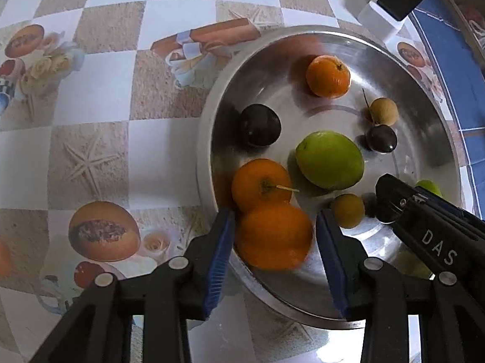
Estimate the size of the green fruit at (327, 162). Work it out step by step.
Physical span ~ 4.0 cm
Opposite edges: (309, 181), (351, 140)
Span in the image = sqrt((351 - 309)**2 + (181 - 140)**2) = 59 px
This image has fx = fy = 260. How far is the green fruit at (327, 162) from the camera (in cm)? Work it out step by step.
Depth = focal length * physical span / span in the image = 260 * 4.0 / 59 = 17.6 cm
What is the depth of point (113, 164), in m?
0.149
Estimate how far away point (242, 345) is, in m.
0.138
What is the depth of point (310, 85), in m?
0.203
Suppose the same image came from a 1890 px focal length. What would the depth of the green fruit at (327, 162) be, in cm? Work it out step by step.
Depth = focal length * physical span / span in the image = 1890 * 4.0 / 59 = 128.1 cm
